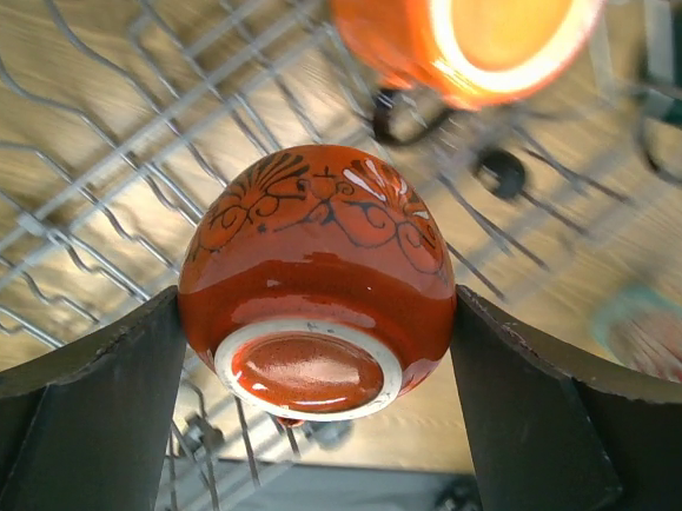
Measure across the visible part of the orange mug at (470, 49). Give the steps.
Real size ≈ 10.3 cm
Opposite edges: (351, 49), (577, 49)
Apparent size = 577 - 351 = 226 px
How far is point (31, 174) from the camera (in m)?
0.232
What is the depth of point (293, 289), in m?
0.106
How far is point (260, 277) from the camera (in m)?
0.108
